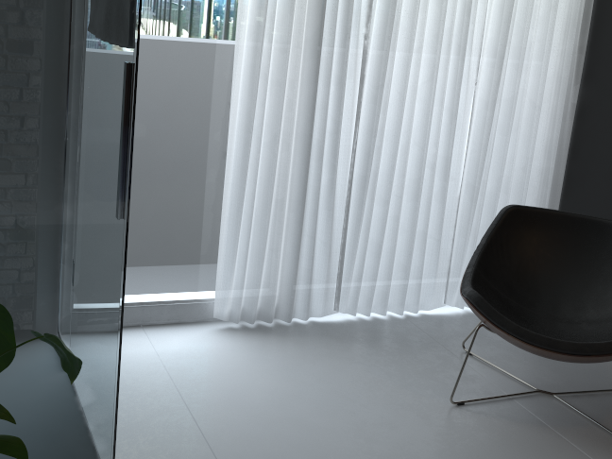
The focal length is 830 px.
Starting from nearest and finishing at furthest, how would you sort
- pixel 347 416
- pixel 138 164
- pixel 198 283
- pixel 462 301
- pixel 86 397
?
1. pixel 86 397
2. pixel 347 416
3. pixel 138 164
4. pixel 198 283
5. pixel 462 301

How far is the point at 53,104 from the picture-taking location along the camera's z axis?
2124 mm

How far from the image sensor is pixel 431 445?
2997 mm

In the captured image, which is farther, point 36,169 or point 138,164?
point 138,164

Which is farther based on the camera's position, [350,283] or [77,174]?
[350,283]

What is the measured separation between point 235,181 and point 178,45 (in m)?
0.63

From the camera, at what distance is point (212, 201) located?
374 cm

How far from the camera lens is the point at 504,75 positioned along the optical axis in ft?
13.1

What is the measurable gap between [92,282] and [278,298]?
66.1 inches

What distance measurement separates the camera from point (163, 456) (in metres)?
2.73

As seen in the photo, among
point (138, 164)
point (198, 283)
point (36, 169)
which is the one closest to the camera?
point (36, 169)

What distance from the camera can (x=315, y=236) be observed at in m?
3.88

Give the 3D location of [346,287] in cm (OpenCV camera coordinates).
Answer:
(19, 27, 400)

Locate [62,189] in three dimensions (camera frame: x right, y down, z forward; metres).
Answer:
(-0.65, -0.11, 2.20)

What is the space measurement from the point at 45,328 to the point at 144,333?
53.4 inches

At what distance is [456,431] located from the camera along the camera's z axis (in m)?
3.12

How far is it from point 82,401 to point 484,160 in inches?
93.9

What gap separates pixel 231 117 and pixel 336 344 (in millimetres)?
1108

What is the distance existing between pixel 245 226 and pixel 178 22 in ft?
3.06

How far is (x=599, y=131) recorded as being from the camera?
4115 mm

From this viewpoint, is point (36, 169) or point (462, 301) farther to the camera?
point (462, 301)

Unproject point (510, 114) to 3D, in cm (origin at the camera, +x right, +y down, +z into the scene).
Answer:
(99, -56, 407)

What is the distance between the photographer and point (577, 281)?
11.8 ft
